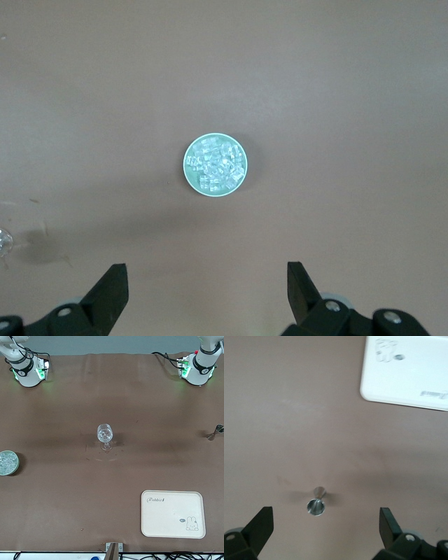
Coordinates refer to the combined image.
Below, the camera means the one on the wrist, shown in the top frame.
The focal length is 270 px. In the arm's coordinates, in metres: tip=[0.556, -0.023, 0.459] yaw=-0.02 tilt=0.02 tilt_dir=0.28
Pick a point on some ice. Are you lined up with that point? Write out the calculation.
Ice: pixel (216, 163)
Where the gripper would land: (215, 175)
Offset right in the picture ≈ 0.004 m
Offset up in the picture ≈ 0.025 m
Picture right, in the arm's axes = (cos(yaw), sin(yaw)) = (cos(-0.02), sin(-0.02)) = (1.000, -0.020)
Picture up, in the arm's axes = (-sin(yaw), cos(yaw)) = (0.020, 1.000)
Move = offset right * picture right + offset up * picture up = 0.004 * (1.000, -0.020) + 0.025 * (0.020, 1.000) = (0.005, 0.025) m
Target = tip + move = (0.556, -0.023) + (0.005, 0.025) = (0.561, 0.002) m
Distance to move = sqrt(0.005^2 + 0.025^2) = 0.025 m
Lined up (within 0.02 m)? 0.025 >= 0.02, so no
